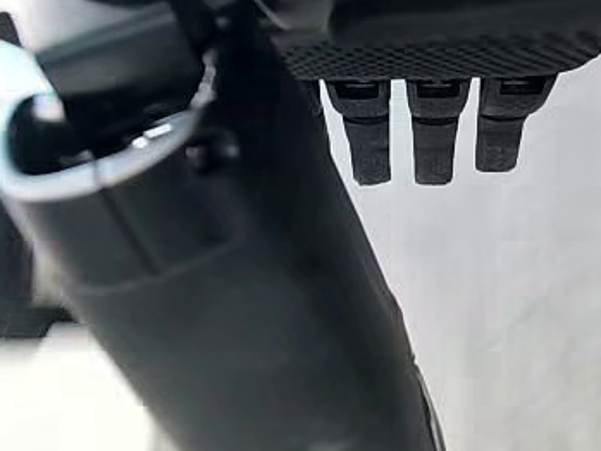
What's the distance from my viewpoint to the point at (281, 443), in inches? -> 2.5 inches
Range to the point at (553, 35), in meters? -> 0.060 meters
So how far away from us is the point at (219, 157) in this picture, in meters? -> 0.051 meters
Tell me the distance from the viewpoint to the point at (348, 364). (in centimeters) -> 6.2 centimeters
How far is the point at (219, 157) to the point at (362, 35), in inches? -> 0.9 inches
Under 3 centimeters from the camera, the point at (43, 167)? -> No
